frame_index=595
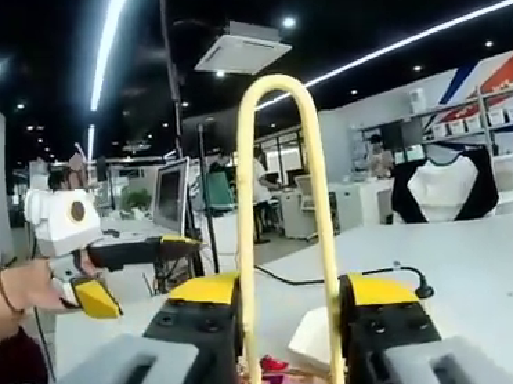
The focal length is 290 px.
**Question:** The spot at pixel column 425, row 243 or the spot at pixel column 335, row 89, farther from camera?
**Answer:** The spot at pixel column 335, row 89.

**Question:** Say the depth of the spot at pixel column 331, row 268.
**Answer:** Roughly 0.10 meters.

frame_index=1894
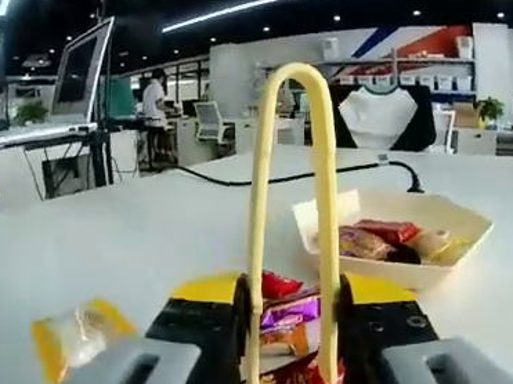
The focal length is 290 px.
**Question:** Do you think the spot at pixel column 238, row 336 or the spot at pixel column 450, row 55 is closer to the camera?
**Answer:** The spot at pixel column 238, row 336.

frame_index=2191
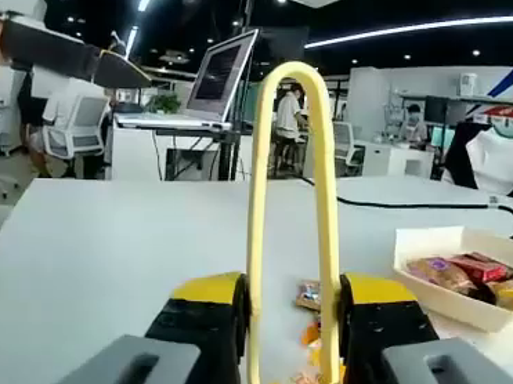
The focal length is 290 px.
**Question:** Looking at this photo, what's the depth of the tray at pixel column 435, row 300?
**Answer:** Roughly 0.19 meters.

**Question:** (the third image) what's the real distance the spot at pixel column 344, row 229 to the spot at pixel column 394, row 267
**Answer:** Roughly 0.18 meters.

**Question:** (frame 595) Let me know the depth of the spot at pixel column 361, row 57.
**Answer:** Roughly 3.62 meters.

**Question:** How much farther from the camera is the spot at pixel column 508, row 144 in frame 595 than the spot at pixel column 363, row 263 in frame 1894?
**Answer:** 2.97 meters.

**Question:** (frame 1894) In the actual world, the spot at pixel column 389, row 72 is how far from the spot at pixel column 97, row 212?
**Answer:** Roughly 5.03 meters.

